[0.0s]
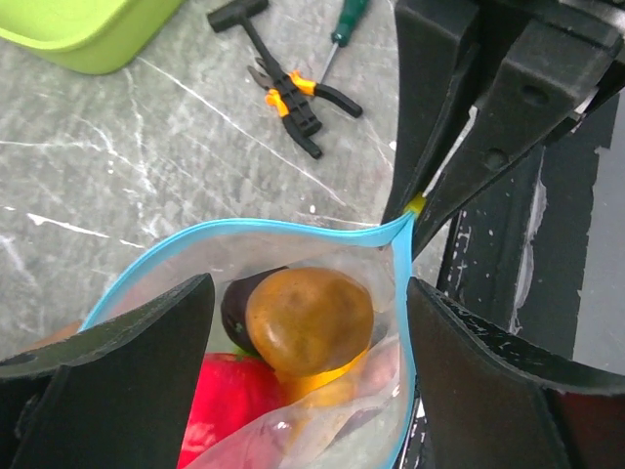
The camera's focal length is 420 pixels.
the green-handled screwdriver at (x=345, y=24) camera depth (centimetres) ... 45.9
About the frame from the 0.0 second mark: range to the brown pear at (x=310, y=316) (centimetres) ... 21.7
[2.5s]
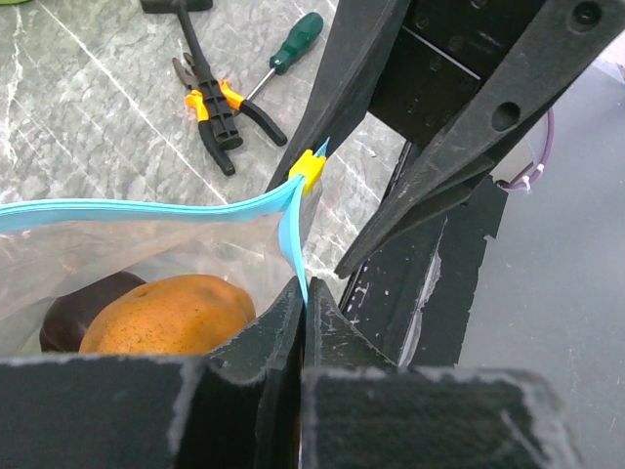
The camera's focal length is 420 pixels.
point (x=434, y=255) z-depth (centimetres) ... 42.0
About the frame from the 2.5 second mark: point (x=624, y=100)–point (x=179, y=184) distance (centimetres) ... 63.5
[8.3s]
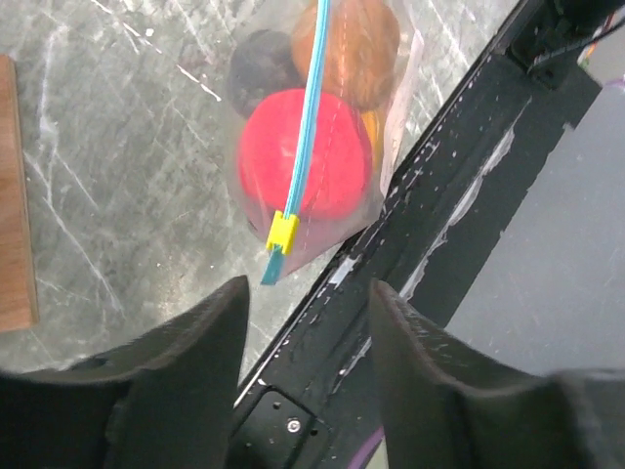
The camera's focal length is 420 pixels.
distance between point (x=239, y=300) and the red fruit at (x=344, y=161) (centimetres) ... 12.8
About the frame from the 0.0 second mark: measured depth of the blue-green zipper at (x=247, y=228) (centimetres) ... 18.2
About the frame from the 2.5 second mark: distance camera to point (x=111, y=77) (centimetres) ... 40.8
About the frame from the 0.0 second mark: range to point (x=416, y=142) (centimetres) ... 15.4
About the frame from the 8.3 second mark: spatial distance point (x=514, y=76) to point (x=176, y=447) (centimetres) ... 47.7
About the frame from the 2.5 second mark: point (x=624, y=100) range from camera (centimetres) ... 59.8
